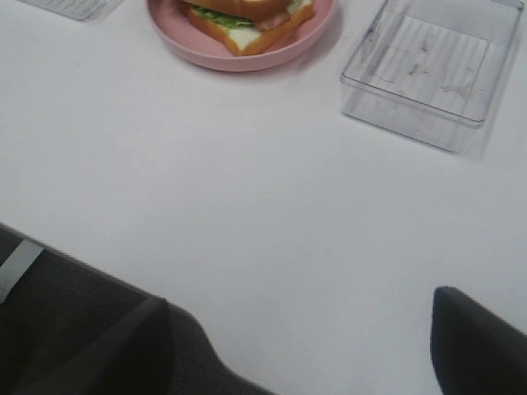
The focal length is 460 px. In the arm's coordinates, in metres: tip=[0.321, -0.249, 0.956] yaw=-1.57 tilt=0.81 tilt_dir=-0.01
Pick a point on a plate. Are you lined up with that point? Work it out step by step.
Plate: pixel (183, 39)
Spot straight below the gripper: (283, 386)
Error right in the picture ≈ -0.110 m
Error up in the picture ≈ 0.349 m
Picture right, in the arm's axes = (cos(yaw), sin(yaw)) = (cos(-1.57), sin(-1.57)) = (0.001, -1.000)
Picture up, in the arm's axes = (-sin(yaw), cos(yaw)) = (1.000, 0.001)
Move = error right × picture right + error up × picture up = -0.110 × (0.001, -1.000) + 0.349 × (1.000, 0.001) = (0.349, 0.110) m
Target = tip + move = (0.321, -0.249) + (0.349, 0.110) = (0.670, -0.139) m
Distance to move = √(0.349² + 0.110²) = 0.366 m
Lined up (within 0.02 m)? 0.366 ≥ 0.02, so no
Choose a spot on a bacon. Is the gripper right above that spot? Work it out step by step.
Bacon: pixel (280, 18)
Spot straight below the gripper: (283, 386)
Error right in the picture ≈ -0.007 m
Error up in the picture ≈ 0.354 m
Picture right, in the arm's axes = (cos(yaw), sin(yaw)) = (cos(-1.57), sin(-1.57)) = (0.001, -1.000)
Picture up, in the arm's axes = (-sin(yaw), cos(yaw)) = (1.000, 0.001)
Move = error right × picture right + error up × picture up = -0.007 × (0.001, -1.000) + 0.354 × (1.000, 0.001) = (0.354, 0.007) m
Target = tip + move = (0.321, -0.249) + (0.354, 0.007) = (0.675, -0.242) m
Distance to move = √(0.354² + 0.007²) = 0.354 m
Lined up (within 0.02 m)? 0.354 ≥ 0.02, so no
